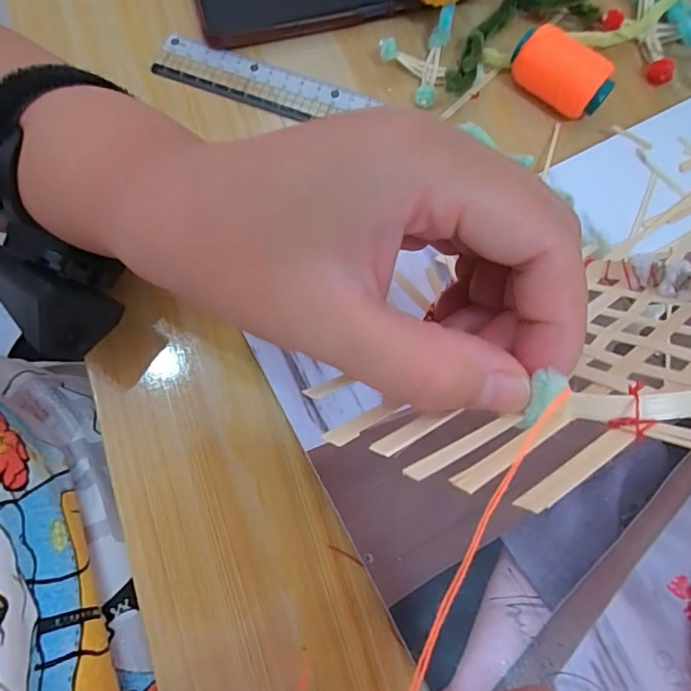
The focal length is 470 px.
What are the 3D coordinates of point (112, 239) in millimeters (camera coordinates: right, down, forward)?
(-72, -33, 146)

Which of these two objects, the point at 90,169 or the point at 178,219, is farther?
the point at 90,169

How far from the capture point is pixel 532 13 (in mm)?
281

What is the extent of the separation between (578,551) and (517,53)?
0.844ft

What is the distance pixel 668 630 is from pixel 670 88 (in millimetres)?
286

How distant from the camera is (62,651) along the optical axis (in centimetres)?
16.8

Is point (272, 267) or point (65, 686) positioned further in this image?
point (65, 686)

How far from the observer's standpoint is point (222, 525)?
0.701 ft

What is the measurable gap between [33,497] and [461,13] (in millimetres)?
345

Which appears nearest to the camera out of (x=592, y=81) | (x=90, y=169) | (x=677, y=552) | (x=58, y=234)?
(x=90, y=169)

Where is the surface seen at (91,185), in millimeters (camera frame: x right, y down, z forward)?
(-79, -49, 146)

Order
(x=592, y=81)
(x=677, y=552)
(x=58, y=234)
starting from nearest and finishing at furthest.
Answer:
1. (x=58, y=234)
2. (x=677, y=552)
3. (x=592, y=81)

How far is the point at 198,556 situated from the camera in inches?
8.25

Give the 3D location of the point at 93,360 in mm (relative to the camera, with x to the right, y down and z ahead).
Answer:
(-122, 7, 229)

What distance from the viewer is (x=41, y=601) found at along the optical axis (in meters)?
0.169

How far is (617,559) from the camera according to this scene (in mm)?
206

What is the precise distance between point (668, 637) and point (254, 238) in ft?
0.765

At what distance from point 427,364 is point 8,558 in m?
0.160

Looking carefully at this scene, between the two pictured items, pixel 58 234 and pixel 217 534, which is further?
pixel 217 534

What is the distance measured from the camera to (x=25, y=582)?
16.6 cm

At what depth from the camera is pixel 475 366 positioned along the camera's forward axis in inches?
4.51

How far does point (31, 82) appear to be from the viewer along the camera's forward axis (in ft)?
0.547

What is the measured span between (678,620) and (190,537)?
214mm
